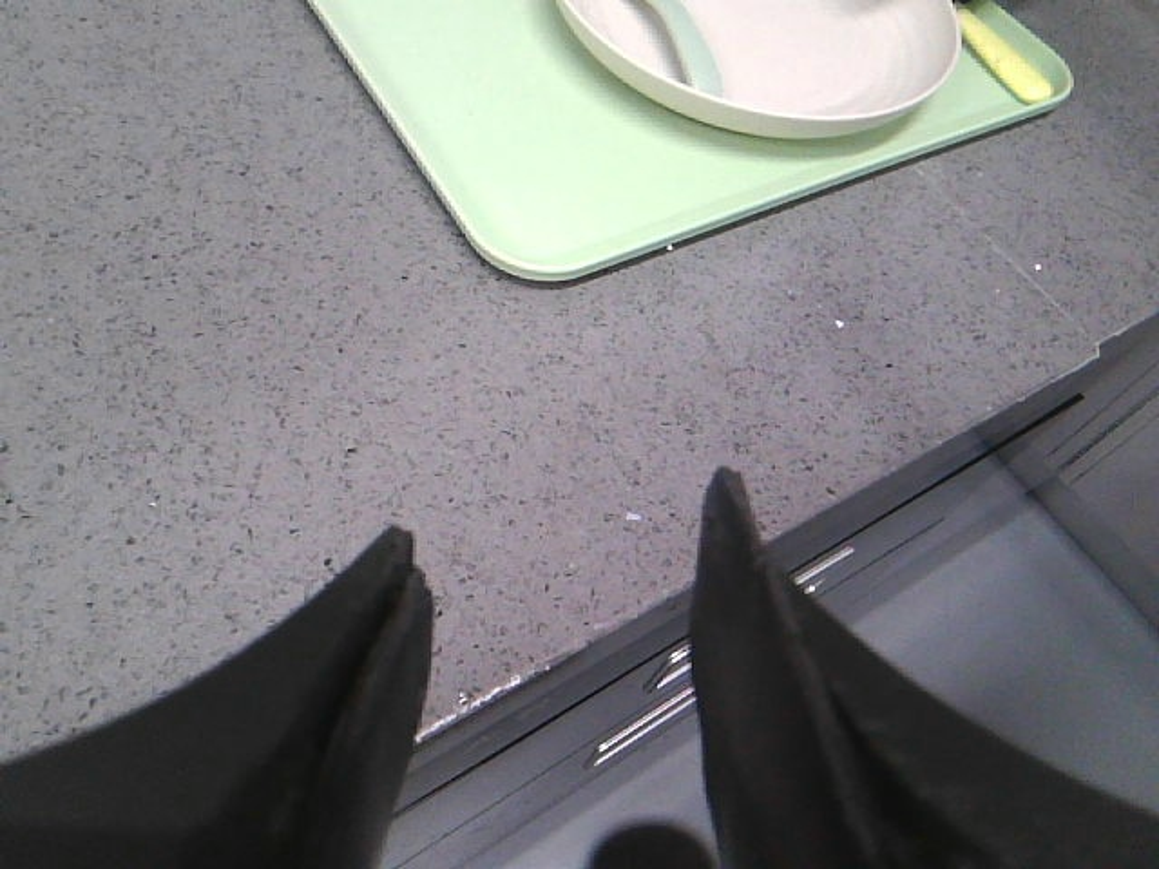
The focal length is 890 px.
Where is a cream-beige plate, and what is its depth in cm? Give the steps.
Location: (806, 67)
Edges: (609, 68), (951, 68)
Apparent span = 951 − 609 = 342 px
True span ≈ 17.6 cm
Distance = focal length × true span / apparent span = 890 × 17.6 / 342 = 45.8 cm
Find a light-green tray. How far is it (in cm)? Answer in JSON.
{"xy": [562, 171], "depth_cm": 40.3}
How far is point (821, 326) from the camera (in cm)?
38.0
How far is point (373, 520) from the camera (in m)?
0.298
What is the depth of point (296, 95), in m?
0.405
